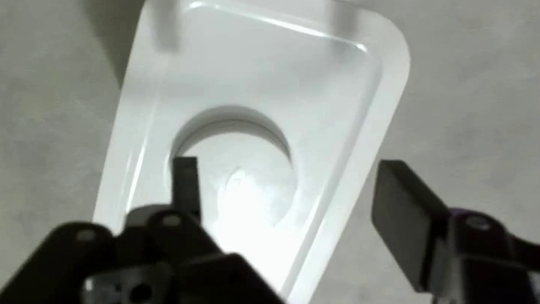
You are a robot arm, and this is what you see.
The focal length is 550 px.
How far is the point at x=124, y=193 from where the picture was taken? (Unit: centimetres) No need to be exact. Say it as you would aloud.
Twenty-four centimetres
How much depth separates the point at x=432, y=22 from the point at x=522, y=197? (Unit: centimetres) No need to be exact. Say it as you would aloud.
Seven centimetres
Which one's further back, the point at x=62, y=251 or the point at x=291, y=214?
The point at x=291, y=214
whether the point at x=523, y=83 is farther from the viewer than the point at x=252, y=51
Yes
